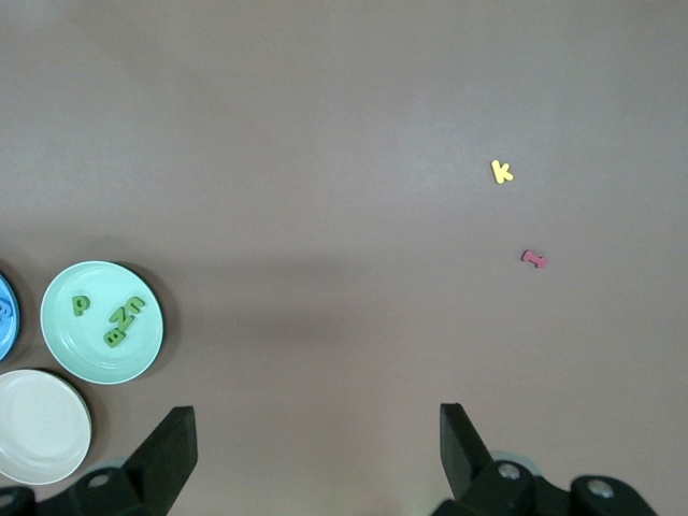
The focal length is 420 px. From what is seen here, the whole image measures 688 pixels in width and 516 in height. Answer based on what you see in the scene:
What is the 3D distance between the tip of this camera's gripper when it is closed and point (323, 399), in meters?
0.52

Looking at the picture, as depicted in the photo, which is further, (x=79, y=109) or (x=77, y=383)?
(x=77, y=383)

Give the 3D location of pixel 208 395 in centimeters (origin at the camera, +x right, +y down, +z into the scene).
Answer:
(-22.5, 22.0, 67.3)

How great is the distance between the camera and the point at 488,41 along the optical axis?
0.57 meters

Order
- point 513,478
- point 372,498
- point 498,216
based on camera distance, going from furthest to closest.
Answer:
point 372,498 > point 498,216 > point 513,478

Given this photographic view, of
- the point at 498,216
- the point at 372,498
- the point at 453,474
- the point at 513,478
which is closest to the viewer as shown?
the point at 513,478

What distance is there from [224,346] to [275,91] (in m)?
0.40

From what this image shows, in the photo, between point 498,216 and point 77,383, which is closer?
point 498,216

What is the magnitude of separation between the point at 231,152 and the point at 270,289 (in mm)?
215

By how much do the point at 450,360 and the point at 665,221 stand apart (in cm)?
36.6

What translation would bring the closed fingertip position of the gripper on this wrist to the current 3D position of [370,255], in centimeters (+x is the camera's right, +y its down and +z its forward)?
(4.7, -6.6, 46.1)

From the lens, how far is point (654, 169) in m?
0.58

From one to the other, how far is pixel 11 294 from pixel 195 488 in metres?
0.43

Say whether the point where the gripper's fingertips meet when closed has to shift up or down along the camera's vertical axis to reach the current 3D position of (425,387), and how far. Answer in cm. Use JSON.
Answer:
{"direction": "down", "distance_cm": 13.9}

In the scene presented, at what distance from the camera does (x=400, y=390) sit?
650mm

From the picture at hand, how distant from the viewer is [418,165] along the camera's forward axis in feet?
1.98

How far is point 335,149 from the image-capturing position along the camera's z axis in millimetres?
608

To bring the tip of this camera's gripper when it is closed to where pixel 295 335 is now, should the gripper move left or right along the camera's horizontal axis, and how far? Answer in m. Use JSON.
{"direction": "left", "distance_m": 0.069}

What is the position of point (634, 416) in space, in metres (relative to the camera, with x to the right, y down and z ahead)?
(0.441, 0.240, 0.629)

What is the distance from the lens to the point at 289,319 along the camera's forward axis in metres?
0.65

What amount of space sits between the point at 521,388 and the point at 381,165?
0.40m

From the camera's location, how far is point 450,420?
134 mm

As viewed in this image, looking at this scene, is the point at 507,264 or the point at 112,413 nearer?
the point at 507,264

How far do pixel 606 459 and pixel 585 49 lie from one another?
0.61 metres

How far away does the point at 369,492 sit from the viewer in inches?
26.65

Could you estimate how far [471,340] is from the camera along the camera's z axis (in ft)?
2.07

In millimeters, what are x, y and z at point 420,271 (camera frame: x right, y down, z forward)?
(111, 17, 623)
